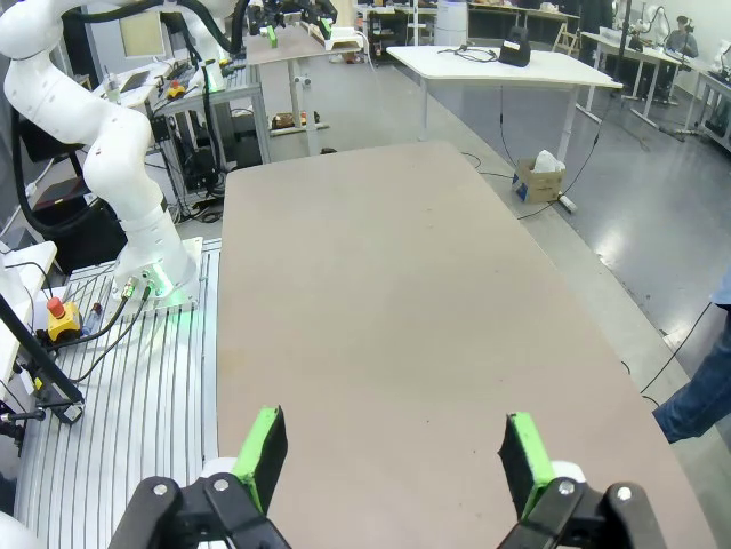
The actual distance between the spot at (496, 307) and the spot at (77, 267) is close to 2443 mm.
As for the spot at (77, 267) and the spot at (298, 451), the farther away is the spot at (77, 267).
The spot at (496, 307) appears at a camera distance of 639 mm.
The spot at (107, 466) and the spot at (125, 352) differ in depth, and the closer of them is the spot at (107, 466).
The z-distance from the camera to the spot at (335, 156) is 1022 mm.
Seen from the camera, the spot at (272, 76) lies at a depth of 4298 mm.
